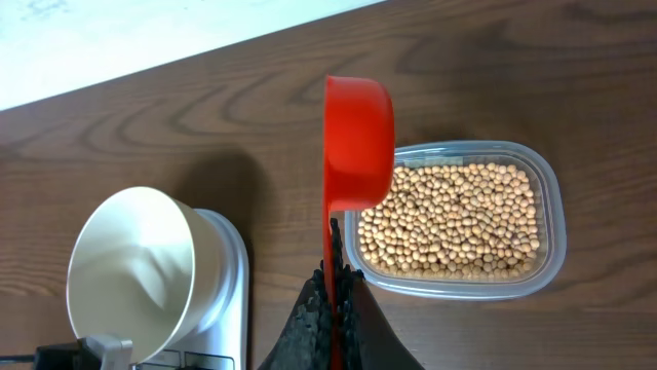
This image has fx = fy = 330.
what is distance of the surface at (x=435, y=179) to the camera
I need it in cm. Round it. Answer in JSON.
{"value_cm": 28}
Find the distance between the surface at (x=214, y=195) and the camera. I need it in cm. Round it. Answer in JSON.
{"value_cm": 43}
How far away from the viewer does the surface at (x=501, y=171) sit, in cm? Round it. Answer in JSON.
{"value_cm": 27}
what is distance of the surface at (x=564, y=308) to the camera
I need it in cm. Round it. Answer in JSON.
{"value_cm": 28}
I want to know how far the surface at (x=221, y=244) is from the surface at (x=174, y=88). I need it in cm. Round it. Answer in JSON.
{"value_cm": 28}
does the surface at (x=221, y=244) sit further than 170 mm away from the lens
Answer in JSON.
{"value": true}
